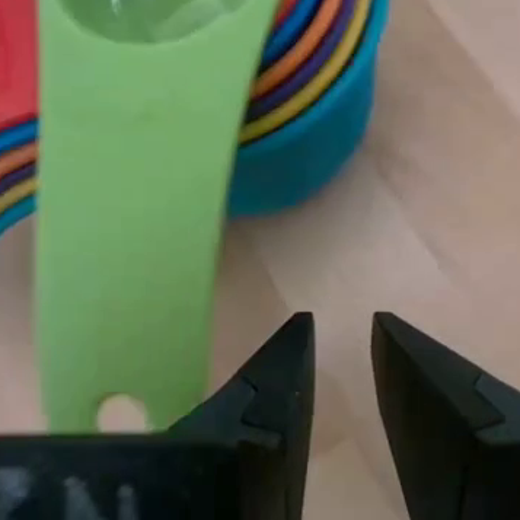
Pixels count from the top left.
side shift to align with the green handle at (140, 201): left 39 millimetres
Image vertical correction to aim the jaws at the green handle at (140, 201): up
